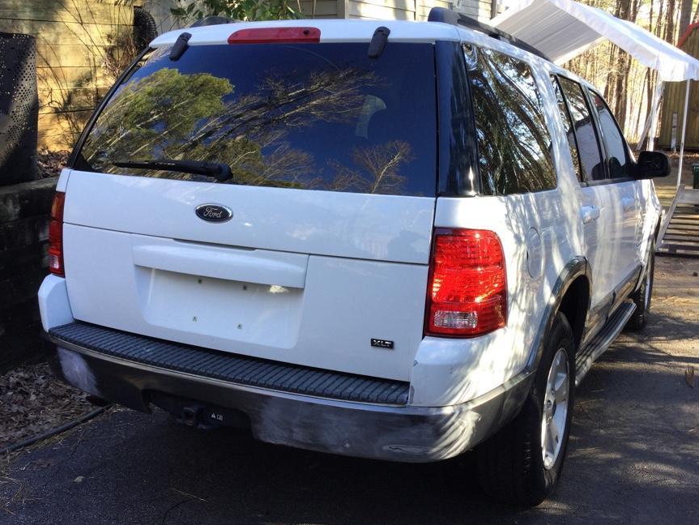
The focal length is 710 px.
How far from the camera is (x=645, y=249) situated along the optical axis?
545cm

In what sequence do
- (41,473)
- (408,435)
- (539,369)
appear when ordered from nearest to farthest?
1. (408,435)
2. (539,369)
3. (41,473)

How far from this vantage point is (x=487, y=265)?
8.03 feet

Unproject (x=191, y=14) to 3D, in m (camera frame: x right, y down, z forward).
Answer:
(-1.86, -2.92, 8.38)

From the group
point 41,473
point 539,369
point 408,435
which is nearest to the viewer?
point 408,435

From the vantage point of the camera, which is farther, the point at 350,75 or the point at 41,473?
the point at 41,473

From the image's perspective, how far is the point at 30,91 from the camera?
15.0ft

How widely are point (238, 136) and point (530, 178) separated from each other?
4.01 feet

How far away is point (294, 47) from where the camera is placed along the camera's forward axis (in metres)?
2.85

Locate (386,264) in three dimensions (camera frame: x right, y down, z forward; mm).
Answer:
(129, 7, 2433)

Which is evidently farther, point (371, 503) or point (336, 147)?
point (371, 503)

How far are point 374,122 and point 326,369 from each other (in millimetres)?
929

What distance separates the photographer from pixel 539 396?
291 cm

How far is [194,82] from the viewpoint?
2998 millimetres

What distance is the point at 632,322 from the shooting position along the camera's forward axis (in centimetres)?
598

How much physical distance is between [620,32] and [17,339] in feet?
34.4

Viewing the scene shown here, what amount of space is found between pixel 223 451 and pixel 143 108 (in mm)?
1816

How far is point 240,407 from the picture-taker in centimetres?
261

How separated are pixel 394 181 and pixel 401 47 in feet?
1.87

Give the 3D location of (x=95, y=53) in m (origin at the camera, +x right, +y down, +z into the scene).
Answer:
(-2.44, -2.01, 6.88)

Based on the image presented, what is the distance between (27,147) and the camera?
14.9ft

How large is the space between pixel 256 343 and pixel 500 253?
0.96 m

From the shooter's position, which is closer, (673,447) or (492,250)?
(492,250)
